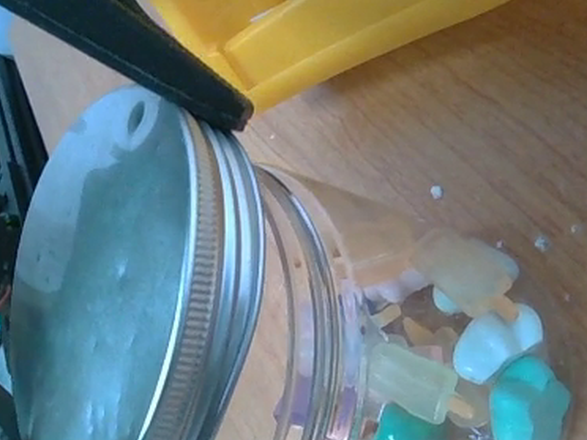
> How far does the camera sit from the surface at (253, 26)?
8.7 inches
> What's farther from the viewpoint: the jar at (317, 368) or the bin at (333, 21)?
the bin
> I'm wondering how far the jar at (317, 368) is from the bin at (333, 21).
5.3 inches
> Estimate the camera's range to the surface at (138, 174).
4.3 inches
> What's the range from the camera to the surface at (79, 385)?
4.2 inches
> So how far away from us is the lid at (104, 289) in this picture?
4.3 inches
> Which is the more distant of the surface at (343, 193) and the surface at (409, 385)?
the surface at (343, 193)
